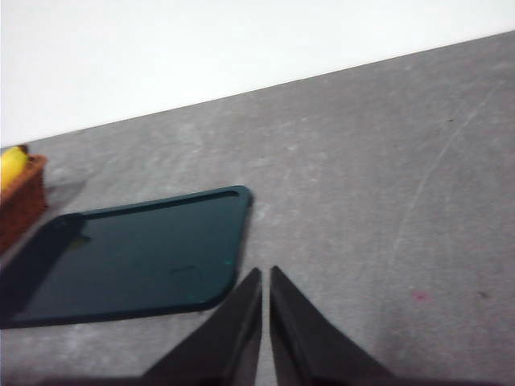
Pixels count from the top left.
In camera coordinates, the basket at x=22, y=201 has a depth of 45 cm.
Relative to my fingers, the basket is on my left.
